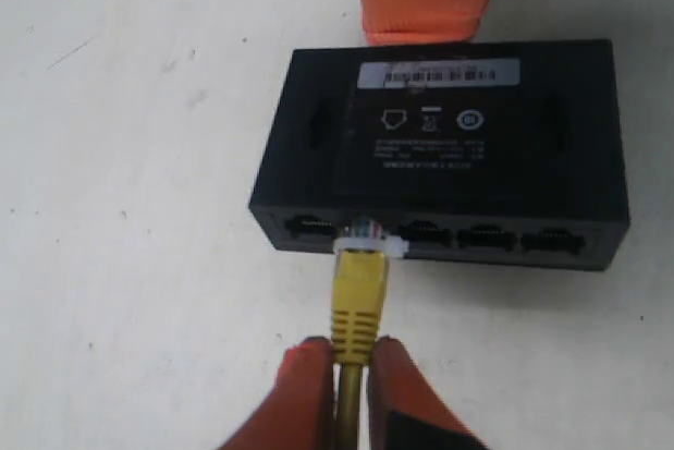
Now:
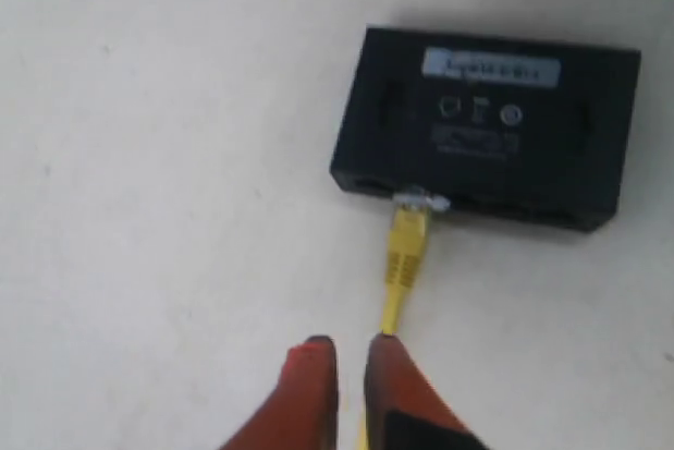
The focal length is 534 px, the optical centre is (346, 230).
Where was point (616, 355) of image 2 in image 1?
out of view
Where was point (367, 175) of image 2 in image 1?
moved
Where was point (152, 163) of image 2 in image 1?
[173, 341]
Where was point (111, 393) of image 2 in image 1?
out of view
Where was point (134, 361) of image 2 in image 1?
out of view
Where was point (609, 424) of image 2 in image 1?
out of view
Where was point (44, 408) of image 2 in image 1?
out of view
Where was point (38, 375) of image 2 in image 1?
out of view
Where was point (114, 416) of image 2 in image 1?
out of view
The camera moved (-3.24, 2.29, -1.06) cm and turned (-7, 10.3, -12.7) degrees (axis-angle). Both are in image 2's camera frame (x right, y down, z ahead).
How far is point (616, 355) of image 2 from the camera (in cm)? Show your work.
Match in image 1: out of view, so can't triangulate
Depth ≈ 15.6 cm
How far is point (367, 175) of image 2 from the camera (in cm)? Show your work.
Match in image 1: it moved, so can't triangulate
Depth ≈ 16.0 cm
